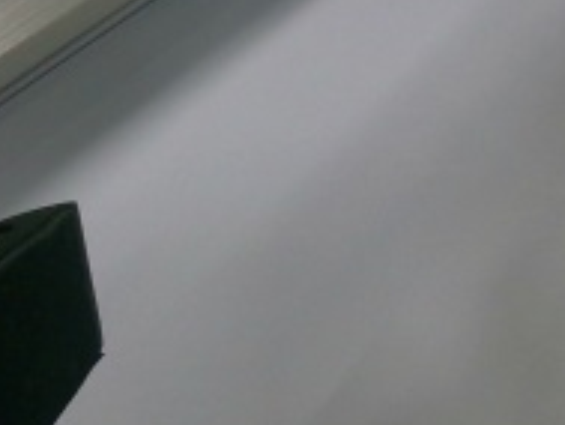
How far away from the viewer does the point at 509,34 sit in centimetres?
21.4

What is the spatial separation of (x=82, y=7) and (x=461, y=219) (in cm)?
14.7

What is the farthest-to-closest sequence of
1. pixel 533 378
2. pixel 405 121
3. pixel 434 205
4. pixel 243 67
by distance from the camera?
1. pixel 243 67
2. pixel 405 121
3. pixel 434 205
4. pixel 533 378

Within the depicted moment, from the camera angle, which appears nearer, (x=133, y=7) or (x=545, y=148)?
(x=545, y=148)

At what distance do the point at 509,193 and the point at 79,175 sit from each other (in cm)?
12.7

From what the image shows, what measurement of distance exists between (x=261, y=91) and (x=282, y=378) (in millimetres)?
100

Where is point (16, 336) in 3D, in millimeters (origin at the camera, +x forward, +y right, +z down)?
(81, -32, 15)

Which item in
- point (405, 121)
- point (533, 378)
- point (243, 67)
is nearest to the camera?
point (533, 378)

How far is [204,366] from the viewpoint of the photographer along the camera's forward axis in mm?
158

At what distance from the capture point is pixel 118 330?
0.169 meters

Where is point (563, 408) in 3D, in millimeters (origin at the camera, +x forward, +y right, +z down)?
(137, 63, 44)

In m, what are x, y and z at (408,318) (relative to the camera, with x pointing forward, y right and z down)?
(0.157, 0.031, 0.026)

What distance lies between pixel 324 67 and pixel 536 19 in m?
0.075

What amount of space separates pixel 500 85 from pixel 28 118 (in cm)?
15.2

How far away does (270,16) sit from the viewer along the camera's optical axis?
0.778 ft

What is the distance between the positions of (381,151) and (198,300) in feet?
0.224

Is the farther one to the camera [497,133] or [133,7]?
[133,7]

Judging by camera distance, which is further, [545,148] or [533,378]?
[545,148]

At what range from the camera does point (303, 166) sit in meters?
0.192

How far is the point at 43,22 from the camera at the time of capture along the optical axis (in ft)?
0.743

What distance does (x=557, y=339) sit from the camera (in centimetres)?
14.7

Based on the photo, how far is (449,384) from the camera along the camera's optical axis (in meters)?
0.145

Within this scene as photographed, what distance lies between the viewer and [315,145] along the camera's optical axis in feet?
0.645
